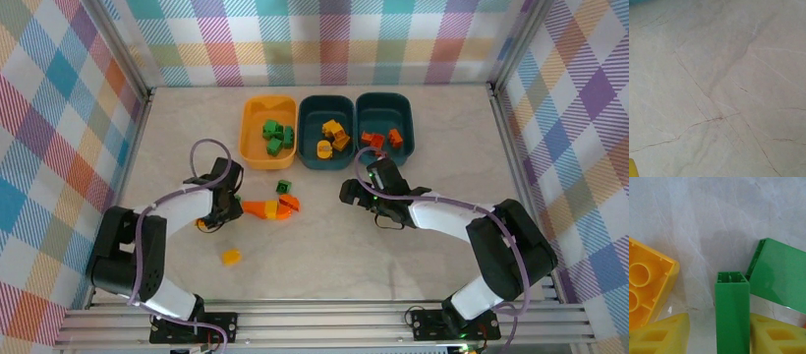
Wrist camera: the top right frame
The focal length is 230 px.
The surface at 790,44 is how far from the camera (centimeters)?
12.1
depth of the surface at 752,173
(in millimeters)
132
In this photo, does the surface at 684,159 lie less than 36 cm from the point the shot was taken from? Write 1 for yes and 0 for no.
1
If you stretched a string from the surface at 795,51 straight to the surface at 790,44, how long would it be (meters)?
0.005
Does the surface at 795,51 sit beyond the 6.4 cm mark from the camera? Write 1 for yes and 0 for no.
1
